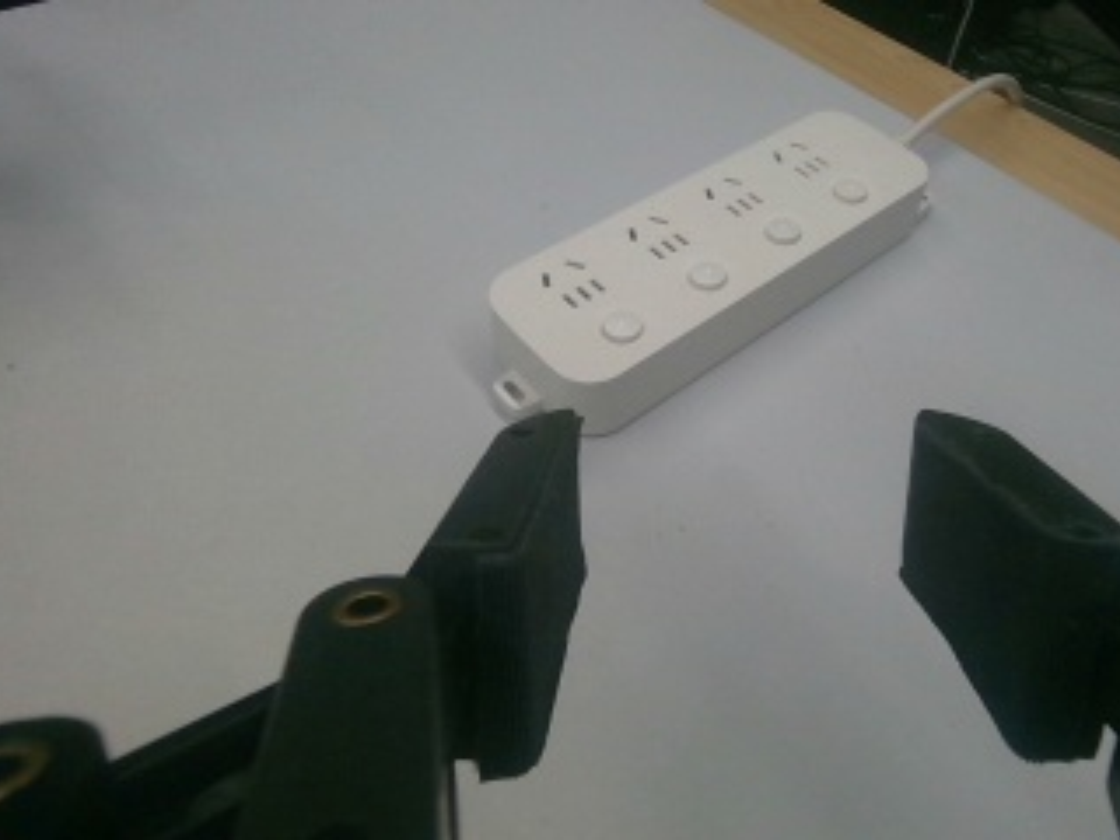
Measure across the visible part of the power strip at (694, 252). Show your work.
Actual size: about 7.3 cm
Endpoints: (663, 193), (742, 345)
Size in pixels = sqrt((742 - 663)^2 + (345 - 193)^2) = 171 px
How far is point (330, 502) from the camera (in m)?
0.261
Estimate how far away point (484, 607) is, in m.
0.070
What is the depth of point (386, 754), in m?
0.052
